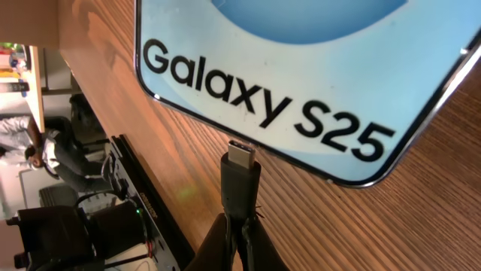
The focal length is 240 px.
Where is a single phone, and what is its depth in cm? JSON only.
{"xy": [301, 68], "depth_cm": 5.0}
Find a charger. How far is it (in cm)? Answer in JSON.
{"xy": [240, 177], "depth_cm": 8.3}
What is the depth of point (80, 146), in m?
2.128
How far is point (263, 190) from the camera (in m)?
0.213
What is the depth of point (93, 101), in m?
0.498
